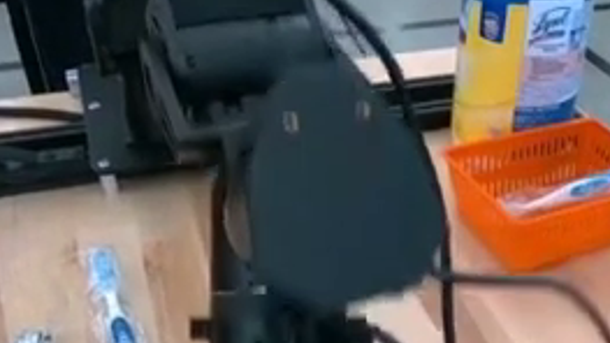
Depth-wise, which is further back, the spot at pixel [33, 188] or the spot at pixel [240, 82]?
spot at pixel [33, 188]
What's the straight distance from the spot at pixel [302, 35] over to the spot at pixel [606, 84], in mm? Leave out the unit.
2745
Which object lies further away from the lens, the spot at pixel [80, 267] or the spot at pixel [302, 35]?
spot at pixel [80, 267]
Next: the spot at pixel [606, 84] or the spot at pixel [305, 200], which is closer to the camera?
spot at pixel [305, 200]
